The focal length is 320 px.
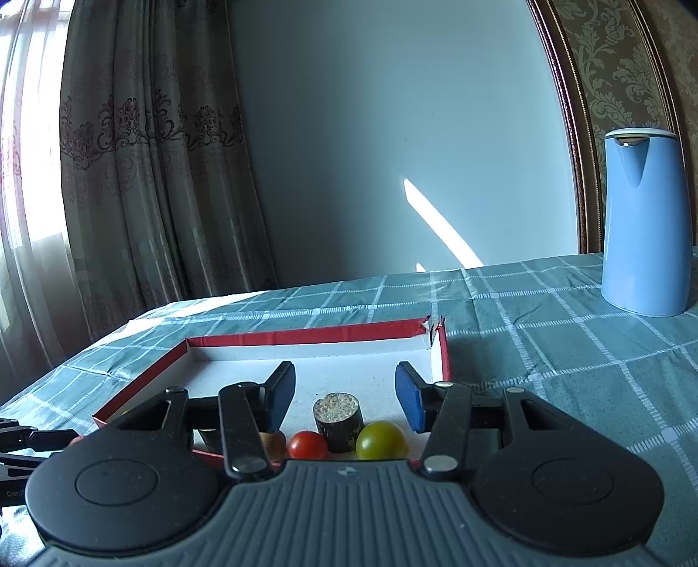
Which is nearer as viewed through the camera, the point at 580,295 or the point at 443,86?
the point at 580,295

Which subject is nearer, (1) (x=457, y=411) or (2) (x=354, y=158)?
(1) (x=457, y=411)

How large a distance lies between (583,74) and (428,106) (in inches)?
21.22

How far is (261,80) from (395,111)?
645 millimetres

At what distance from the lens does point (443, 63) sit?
86.1cm

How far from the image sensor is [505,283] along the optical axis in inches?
19.04

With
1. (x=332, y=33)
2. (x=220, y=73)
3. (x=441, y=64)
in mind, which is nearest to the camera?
(x=441, y=64)

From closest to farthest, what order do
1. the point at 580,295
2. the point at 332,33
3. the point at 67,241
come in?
the point at 580,295 → the point at 67,241 → the point at 332,33

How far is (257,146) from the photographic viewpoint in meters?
1.30

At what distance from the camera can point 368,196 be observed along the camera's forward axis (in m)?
1.16

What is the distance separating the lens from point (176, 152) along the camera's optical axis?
0.98m

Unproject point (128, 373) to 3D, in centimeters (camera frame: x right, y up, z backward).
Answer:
(-32.5, -12.4, -39.7)

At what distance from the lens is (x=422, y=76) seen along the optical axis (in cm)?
91.3

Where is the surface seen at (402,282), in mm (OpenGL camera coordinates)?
(102, 13, -591)

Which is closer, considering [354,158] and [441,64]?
[441,64]

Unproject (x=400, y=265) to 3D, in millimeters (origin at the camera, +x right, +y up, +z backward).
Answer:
(202, 91, -1192)

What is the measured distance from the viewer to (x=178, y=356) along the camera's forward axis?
1.250 feet

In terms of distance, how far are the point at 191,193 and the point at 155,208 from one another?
0.15 m

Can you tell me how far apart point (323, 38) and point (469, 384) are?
133.0cm

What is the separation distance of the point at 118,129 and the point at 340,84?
0.82m

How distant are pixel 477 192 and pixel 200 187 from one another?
1035 mm

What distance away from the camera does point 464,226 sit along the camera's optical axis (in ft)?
3.36

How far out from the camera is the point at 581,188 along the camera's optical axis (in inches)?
27.88
